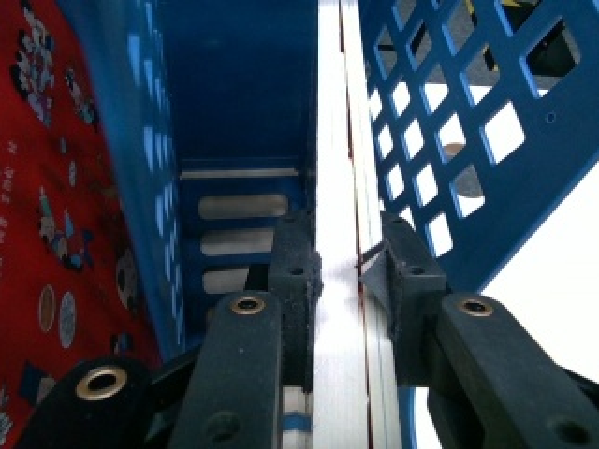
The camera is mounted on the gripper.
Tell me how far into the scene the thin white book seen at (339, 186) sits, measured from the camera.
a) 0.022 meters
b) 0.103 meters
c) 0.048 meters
b

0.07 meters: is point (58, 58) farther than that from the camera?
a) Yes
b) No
a

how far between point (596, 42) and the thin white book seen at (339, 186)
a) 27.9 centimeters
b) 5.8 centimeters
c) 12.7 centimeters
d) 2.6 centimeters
b

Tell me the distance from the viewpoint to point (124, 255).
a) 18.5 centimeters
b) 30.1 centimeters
a

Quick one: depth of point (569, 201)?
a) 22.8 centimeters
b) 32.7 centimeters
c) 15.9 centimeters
b

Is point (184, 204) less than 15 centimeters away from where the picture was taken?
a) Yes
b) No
b

